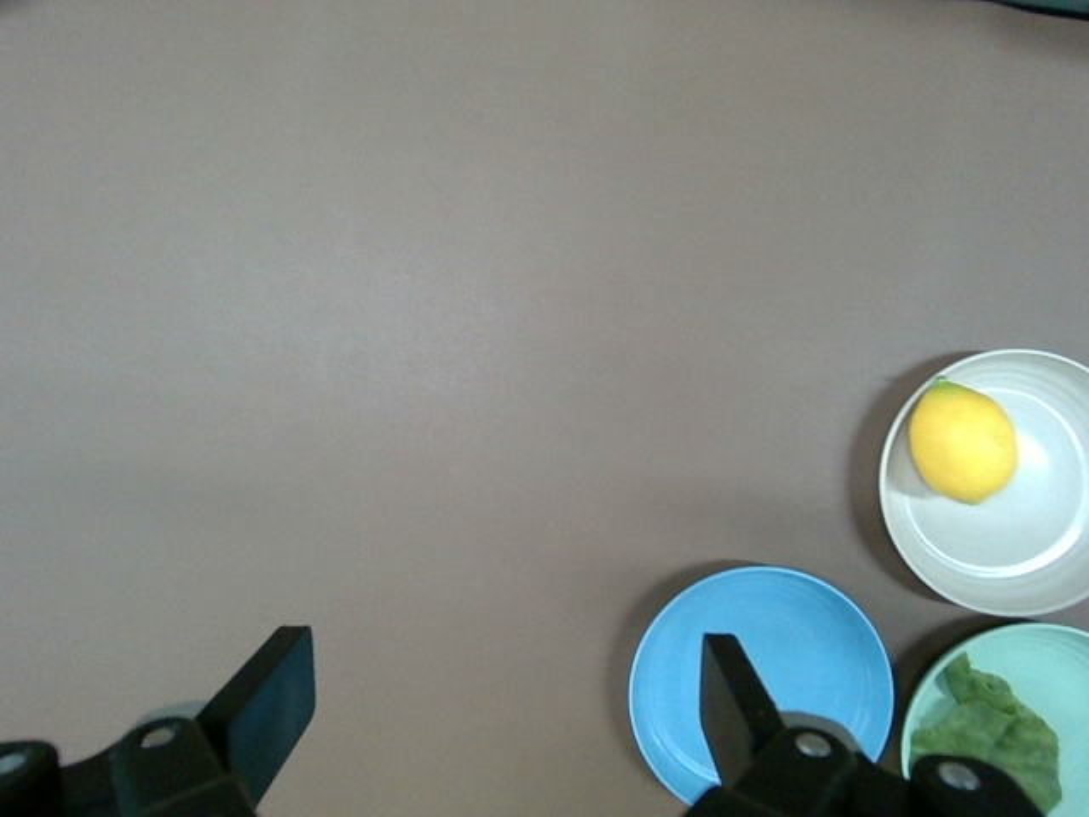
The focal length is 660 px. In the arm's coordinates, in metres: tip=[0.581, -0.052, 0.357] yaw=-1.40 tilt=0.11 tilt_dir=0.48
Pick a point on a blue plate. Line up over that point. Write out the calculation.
Blue plate: at (814, 647)
Going straight down, the gripper lands at: (553, 502)
Gap right in the image ≈ 0.198 m
Gap up in the image ≈ -0.115 m
Image right, in the arm's axes = (cos(yaw), sin(yaw)) = (cos(-1.40), sin(-1.40)) = (0.170, -0.985)
Image up, in the arm's axes = (-sin(yaw), cos(yaw)) = (0.985, 0.170)
Move = gap right × image right + gap up × image up = 0.198 × (0.170, -0.985) + (-0.115) × (0.985, 0.170) = (-0.080, -0.215) m
New position = tip + move = (0.581, -0.052) + (-0.080, -0.215) = (0.501, -0.267) m
Length of the move = √((-0.080)² + (-0.215)²) = 0.229 m
Lined up before the move (within 0.02 m)? 0.229 ≥ 0.02, so no
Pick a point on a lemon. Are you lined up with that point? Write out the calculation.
Lemon: at (962, 434)
Going straight down, the gripper lands at: (553, 502)
Gap right in the image ≈ 0.282 m
Gap up in the image ≈ 0.048 m
Image right, in the arm's axes = (cos(yaw), sin(yaw)) = (cos(-1.40), sin(-1.40)) = (0.170, -0.985)
Image up, in the arm's axes = (-sin(yaw), cos(yaw)) = (0.985, 0.170)
Move = gap right × image right + gap up × image up = 0.282 × (0.170, -0.985) + 0.048 × (0.985, 0.170) = (0.095, -0.270) m
New position = tip + move = (0.581, -0.052) + (0.095, -0.270) = (0.676, -0.322) m
Length of the move = √(0.095² + (-0.270)²) = 0.286 m
Lined up (within 0.02 m)? 0.286 ≥ 0.02, so no
